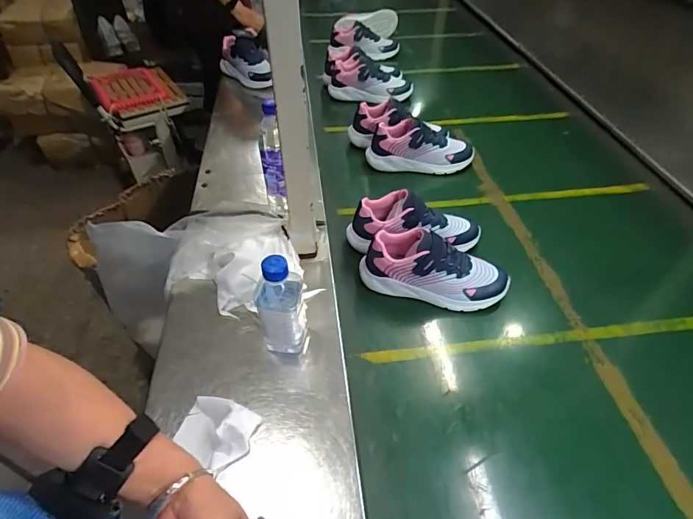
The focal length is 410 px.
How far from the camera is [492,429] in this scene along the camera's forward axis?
21.39 inches

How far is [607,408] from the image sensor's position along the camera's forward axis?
1.851 feet

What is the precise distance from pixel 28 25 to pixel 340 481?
214.3 cm

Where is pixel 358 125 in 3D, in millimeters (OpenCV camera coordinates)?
(28, -314, 969)

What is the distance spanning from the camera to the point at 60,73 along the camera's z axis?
5.584 ft

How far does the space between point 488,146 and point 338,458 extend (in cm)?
89.8

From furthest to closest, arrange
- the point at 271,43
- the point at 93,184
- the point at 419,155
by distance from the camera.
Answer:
the point at 93,184
the point at 419,155
the point at 271,43

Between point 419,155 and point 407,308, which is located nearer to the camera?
point 407,308

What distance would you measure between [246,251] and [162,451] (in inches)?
14.31

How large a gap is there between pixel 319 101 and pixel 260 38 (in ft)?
0.778

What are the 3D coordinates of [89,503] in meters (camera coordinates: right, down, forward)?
(-0.212, 0.201, 0.340)

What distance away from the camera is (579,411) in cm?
56.2

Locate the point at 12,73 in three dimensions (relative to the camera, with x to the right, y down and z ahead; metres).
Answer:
(-1.431, -0.798, 1.770)

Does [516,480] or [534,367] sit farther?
[534,367]

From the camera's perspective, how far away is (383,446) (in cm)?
53.2

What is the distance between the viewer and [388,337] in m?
0.662

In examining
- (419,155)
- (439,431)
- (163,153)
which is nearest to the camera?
(439,431)

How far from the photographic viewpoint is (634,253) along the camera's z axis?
34.27 inches

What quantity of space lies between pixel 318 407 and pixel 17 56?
82.14 inches

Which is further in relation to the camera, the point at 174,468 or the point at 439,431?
the point at 439,431

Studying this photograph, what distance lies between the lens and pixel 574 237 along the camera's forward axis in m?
0.909

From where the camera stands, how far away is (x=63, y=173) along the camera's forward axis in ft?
6.247

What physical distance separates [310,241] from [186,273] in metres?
0.214
